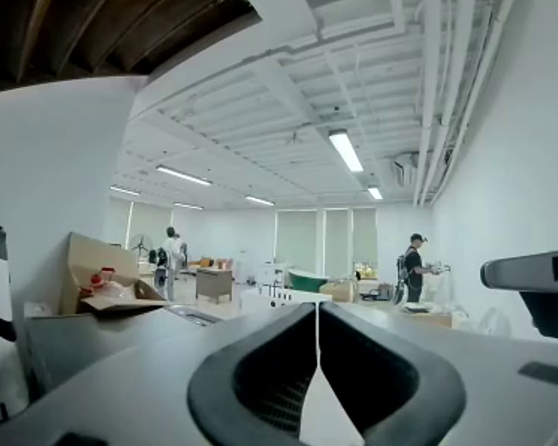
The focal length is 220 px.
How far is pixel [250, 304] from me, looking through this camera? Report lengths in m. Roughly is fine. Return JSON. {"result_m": 3.97}
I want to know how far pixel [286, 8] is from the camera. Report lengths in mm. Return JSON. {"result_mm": 869}
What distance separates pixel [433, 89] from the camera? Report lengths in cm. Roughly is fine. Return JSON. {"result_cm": 116}
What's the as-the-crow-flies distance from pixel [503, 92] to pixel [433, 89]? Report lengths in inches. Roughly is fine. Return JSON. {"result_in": 24}
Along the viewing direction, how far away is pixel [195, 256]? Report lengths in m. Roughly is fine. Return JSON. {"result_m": 5.71}
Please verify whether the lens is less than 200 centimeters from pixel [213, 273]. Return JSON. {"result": false}
